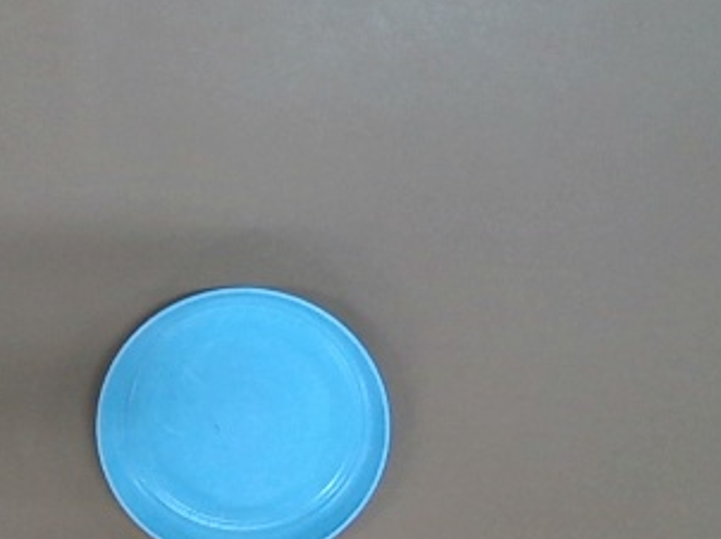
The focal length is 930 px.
Question: Depth of the surface at (220, 96) from the viewer?
Answer: 60.2 cm.

Question: From the camera's point of view, which is nearer: the surface at (617, 535) or the surface at (108, 32)?
Answer: The surface at (108, 32).

Question: Camera-to-surface at (397, 122) range?
Answer: 62.1 cm.

Question: what depth is the surface at (430, 459) at
Answer: 66.8 cm.

